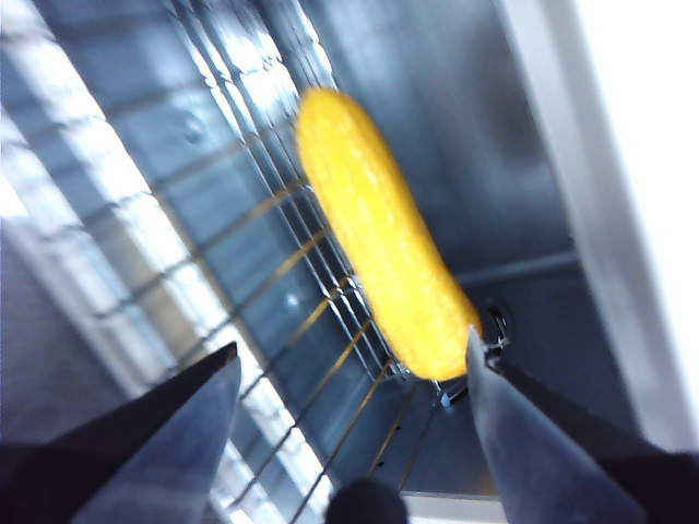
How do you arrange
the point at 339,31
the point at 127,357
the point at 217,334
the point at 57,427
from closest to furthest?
the point at 57,427 → the point at 127,357 → the point at 217,334 → the point at 339,31

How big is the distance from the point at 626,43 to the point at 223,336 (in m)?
0.20

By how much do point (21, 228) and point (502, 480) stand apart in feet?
0.64

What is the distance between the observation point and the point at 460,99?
0.955ft

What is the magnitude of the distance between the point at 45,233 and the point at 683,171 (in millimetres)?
215

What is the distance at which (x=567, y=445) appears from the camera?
0.06 metres

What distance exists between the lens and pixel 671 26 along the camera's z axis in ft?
0.36

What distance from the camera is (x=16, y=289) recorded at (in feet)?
0.61

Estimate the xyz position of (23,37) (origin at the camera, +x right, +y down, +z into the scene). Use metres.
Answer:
(-0.120, -0.080, 0.175)

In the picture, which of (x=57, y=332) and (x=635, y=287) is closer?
(x=635, y=287)

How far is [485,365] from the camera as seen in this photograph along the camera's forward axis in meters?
0.09

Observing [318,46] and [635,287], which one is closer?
[635,287]

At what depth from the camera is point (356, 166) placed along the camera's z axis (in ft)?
0.66

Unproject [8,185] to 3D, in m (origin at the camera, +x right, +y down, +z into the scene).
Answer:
(-0.132, -0.028, 0.186)

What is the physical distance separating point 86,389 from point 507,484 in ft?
0.61

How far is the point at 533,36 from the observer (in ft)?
0.34

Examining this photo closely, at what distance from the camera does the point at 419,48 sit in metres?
0.29

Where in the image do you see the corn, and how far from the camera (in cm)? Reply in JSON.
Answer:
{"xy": [382, 250], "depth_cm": 20.1}
